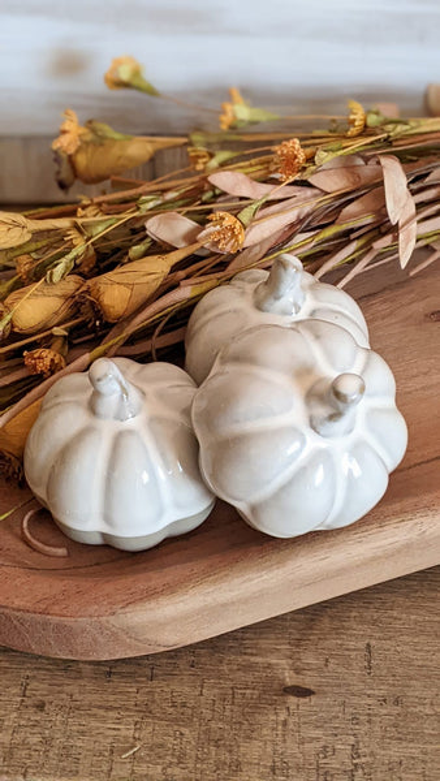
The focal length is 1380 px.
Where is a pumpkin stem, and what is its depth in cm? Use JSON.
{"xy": [335, 404], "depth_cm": 43.4}
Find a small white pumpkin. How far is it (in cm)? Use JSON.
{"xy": [298, 427], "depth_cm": 44.4}
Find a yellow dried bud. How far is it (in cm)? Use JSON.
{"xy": [128, 76], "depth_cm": 58.9}
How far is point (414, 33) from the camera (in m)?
0.64
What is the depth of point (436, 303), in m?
0.57
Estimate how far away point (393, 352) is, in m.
0.55
